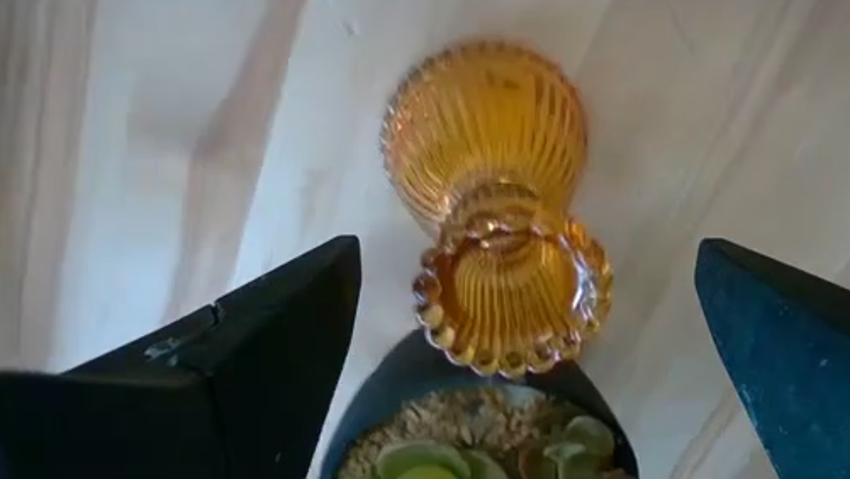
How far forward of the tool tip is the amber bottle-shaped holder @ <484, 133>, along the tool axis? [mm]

roughly 45 millimeters

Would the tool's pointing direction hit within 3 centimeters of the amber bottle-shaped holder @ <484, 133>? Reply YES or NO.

YES

